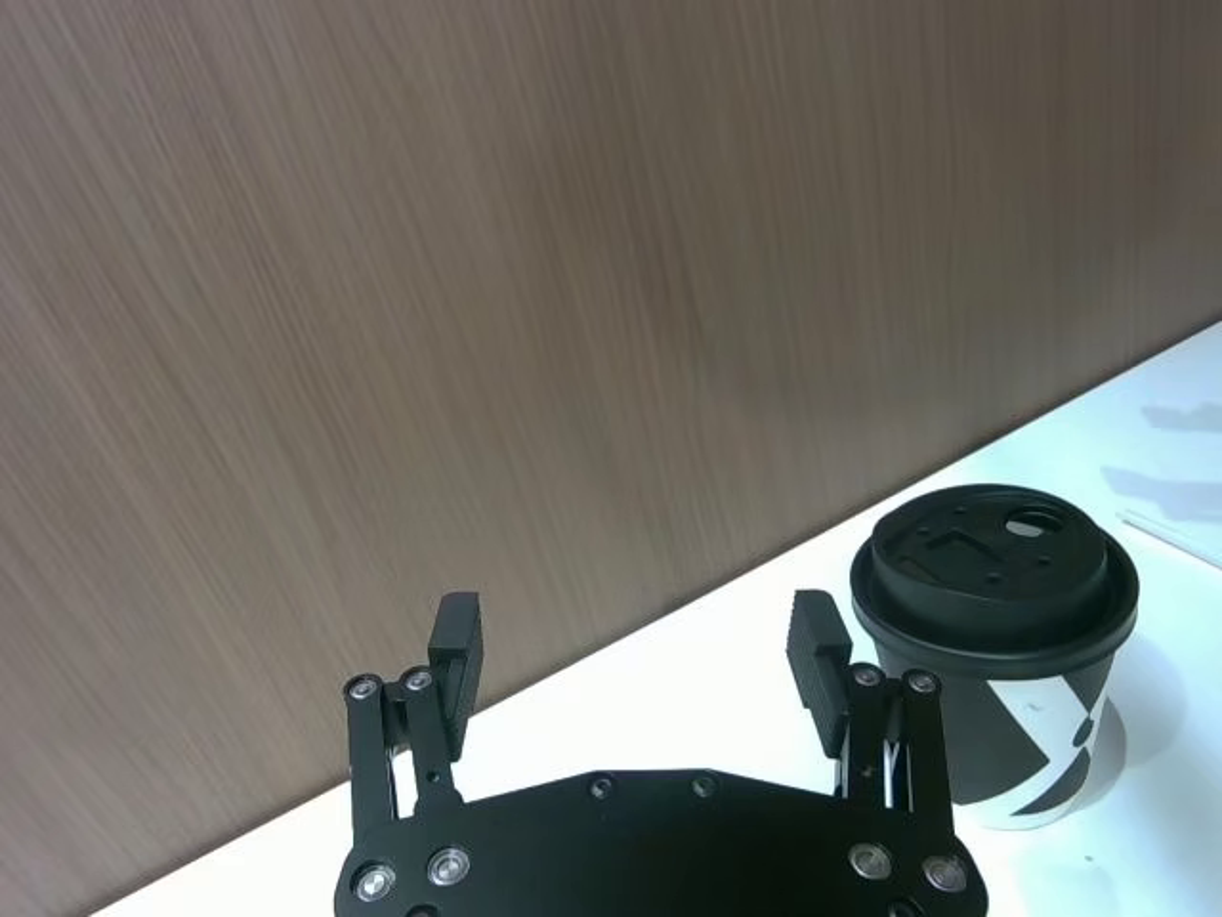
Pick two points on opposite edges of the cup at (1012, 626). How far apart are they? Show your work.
True size ≈ 10.7 cm
Endpoints: (940, 492), (1089, 767)
Size in pixels = √((1089 − 940)² + (767 − 492)²) = 313 px
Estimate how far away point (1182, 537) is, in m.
0.38
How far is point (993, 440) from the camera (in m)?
0.52
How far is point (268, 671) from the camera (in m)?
0.35
